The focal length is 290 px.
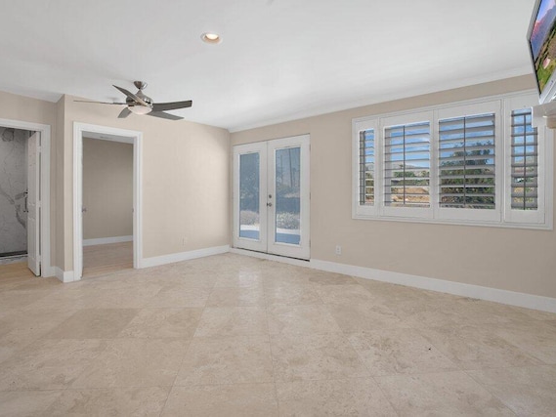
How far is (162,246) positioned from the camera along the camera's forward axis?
4.89 m

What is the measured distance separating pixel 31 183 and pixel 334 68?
4656 millimetres

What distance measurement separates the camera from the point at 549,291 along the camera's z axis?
3.04m

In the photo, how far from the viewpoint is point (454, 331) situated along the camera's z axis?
2.58 meters

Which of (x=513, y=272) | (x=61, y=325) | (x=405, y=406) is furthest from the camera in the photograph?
(x=513, y=272)

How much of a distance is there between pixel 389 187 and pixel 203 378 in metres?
3.24

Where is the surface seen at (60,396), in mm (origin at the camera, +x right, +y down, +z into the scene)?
(-1282, 1102, 1688)

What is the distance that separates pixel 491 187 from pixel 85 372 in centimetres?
412

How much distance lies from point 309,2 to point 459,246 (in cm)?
308

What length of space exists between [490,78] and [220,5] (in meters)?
3.03

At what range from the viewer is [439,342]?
2.38 metres

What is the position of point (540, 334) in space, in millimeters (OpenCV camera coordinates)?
(2232, 1072, 2536)

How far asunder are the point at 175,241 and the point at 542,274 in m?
4.95

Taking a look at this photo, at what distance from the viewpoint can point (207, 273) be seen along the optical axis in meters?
4.34

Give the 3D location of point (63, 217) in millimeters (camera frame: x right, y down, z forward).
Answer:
(-2926, 119, 3907)

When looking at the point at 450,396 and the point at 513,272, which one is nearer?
the point at 450,396

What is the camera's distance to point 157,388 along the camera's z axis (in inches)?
69.9

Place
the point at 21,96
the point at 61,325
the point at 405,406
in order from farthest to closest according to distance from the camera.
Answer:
the point at 21,96, the point at 61,325, the point at 405,406

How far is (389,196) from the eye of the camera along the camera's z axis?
4.02 metres

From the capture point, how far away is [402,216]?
12.8 feet

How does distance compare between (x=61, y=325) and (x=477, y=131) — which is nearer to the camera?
(x=61, y=325)

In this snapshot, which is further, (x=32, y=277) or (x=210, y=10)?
(x=32, y=277)

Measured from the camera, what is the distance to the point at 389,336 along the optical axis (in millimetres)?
2471
